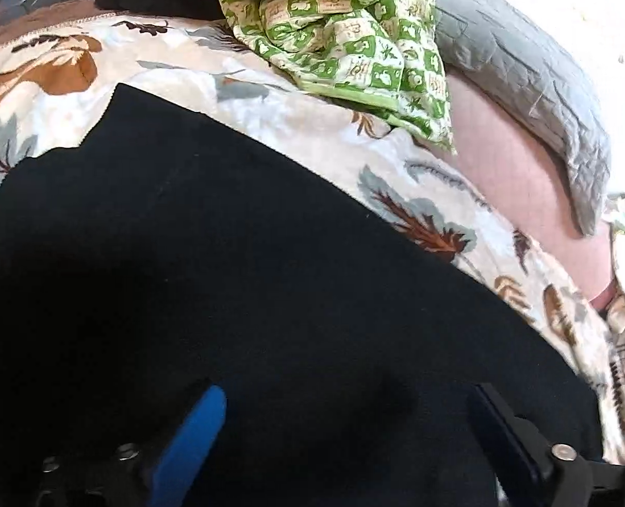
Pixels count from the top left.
camera depth of pixel 114,251:
4.5 inches
depth reading for pixel 545,132:
17.5 inches
measured distance pixel 545,132 to pixel 481,58:
7.0 inches
pixel 490,178 vs pixel 403,190 depth delta:
7.6 inches
pixel 481,58 camera range:
16.6 inches
d(pixel 490,178, pixel 410,160):
9.3 inches
farther object (pixel 186,335 | pixel 410,160):
pixel 410,160
